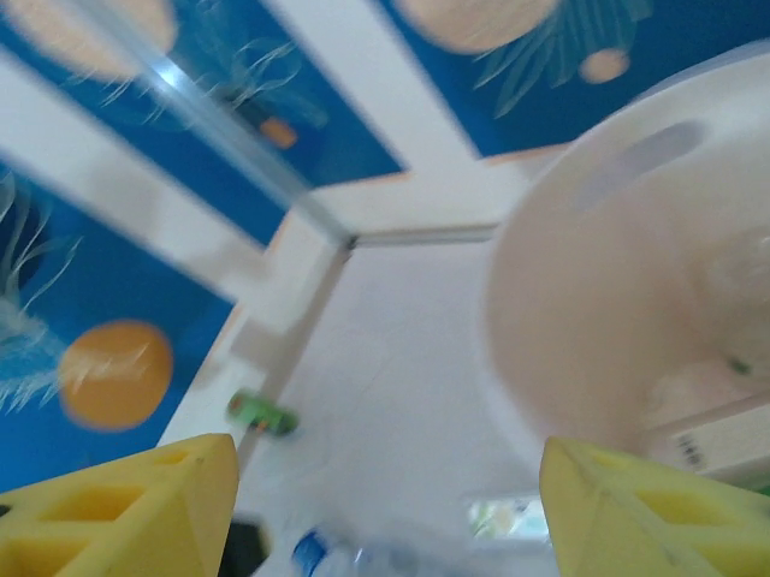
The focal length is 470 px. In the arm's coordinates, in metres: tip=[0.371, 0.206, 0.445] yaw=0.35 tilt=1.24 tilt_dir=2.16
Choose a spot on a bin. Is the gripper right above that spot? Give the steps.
Bin: pixel (626, 302)
Spot straight below the gripper: below the picture
Offset right in the picture: about 0.040 m
Offset up in the picture: about 0.207 m
Picture right, in the arm's axes = (cos(yaw), sin(yaw)) = (cos(0.35), sin(0.35)) = (0.939, 0.343)
Picture up, in the arm's axes = (-sin(yaw), cos(yaw)) = (-0.343, 0.939)
Move = offset right * picture right + offset up * picture up = 0.040 * (0.939, 0.343) + 0.207 * (-0.343, 0.939) = (-0.033, 0.208) m
Goal = tip + move = (0.371, 0.206) + (-0.033, 0.208) = (0.338, 0.414) m
Distance to move = sqrt((-0.033)^2 + 0.208^2) = 0.211 m
Lined up (within 0.02 m)? 0.211 >= 0.02, so no
